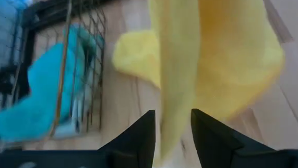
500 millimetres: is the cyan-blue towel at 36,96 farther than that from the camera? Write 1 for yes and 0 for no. 0
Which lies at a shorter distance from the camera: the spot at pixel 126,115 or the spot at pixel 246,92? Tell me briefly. It looks like the spot at pixel 246,92 is nearer.
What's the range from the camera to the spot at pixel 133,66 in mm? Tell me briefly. Depth: 279 millimetres.
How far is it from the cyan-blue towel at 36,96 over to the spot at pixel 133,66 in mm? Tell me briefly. My estimate is 154 millimetres.
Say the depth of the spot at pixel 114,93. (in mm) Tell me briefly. Its depth is about 293 millimetres.
